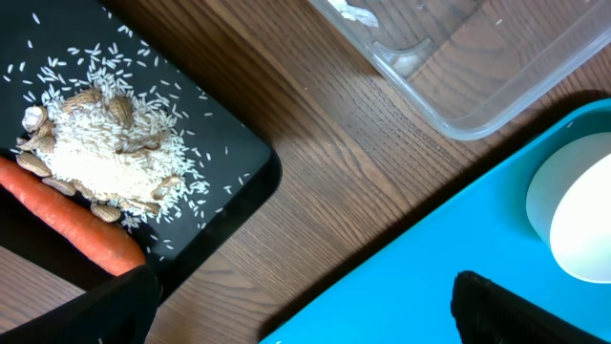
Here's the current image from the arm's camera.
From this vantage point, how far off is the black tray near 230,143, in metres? approximately 0.235 m
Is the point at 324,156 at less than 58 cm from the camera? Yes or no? yes
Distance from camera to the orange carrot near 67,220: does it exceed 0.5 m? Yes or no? no
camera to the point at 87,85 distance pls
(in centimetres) approximately 21.2 cm
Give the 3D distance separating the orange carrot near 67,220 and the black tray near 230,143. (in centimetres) approximately 13.8 cm
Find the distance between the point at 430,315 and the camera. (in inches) approximately 12.4 in
